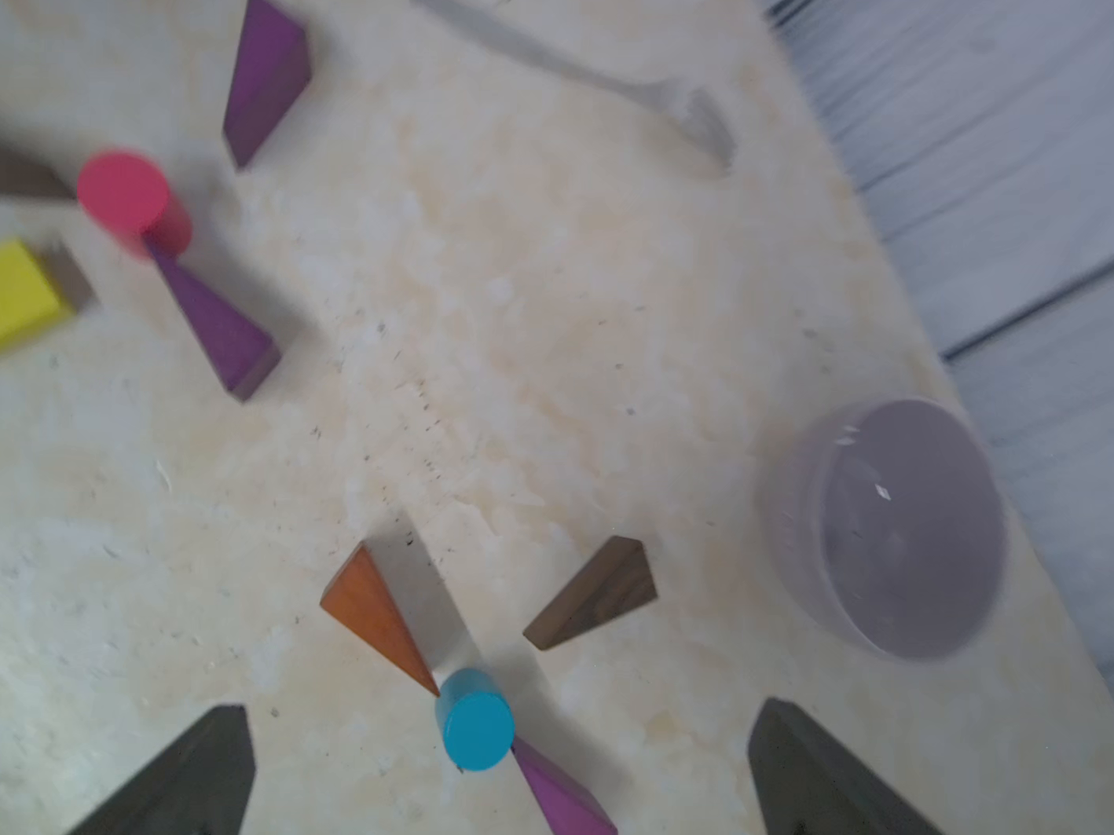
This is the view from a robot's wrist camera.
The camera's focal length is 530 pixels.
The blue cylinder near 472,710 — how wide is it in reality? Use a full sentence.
To fit around the blue cylinder near 472,710, the fingers should spread 2.8 cm.
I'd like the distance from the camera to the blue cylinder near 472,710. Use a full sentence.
The estimated depth of the blue cylinder near 472,710 from the camera is 21.1 cm.
